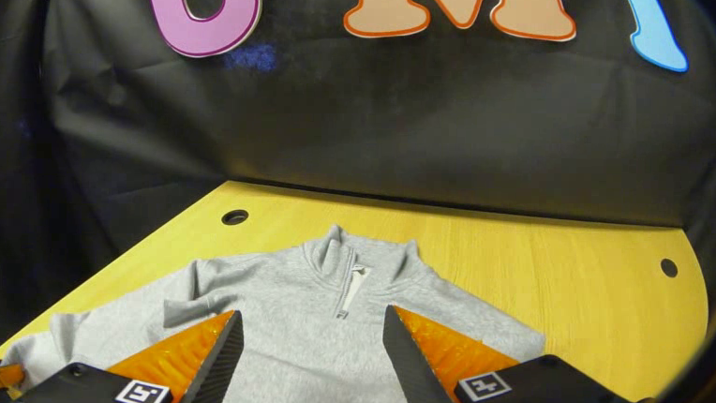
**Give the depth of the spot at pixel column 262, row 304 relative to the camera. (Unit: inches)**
13.8in

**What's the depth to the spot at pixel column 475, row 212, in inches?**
21.3in

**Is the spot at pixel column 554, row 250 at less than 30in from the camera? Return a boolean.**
True

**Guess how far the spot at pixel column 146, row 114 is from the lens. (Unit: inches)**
18.9in

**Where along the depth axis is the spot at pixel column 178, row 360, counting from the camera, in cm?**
8.6cm

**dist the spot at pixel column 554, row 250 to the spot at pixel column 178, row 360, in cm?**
52.1cm

